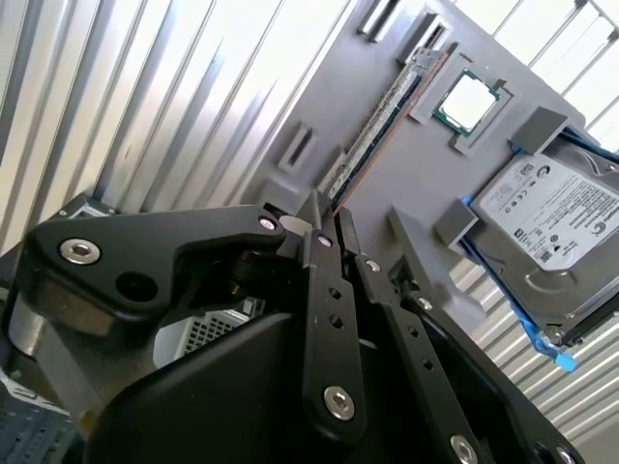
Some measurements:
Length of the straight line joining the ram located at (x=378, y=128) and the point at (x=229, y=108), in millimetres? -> In the real scene, the ram located at (x=378, y=128) and the point at (x=229, y=108) are separated by 187 mm, point to point.
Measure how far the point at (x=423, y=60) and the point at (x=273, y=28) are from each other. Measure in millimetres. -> The distance of the point at (x=423, y=60) from the point at (x=273, y=28) is about 173 mm.
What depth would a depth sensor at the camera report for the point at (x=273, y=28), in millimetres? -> The picture puts the point at (x=273, y=28) at a depth of 272 mm.
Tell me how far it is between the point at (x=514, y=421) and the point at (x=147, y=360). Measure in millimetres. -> As the crow flies, the point at (x=514, y=421) to the point at (x=147, y=360) is 76 mm.
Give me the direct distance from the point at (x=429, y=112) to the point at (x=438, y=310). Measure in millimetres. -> The segment joining the point at (x=429, y=112) and the point at (x=438, y=310) has a length of 214 mm.
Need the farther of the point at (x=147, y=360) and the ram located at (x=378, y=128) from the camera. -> Of the point at (x=147, y=360) and the ram located at (x=378, y=128), the camera is farther from the ram located at (x=378, y=128).
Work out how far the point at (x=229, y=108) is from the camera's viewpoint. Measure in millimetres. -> The camera sees the point at (x=229, y=108) at a depth of 298 mm.
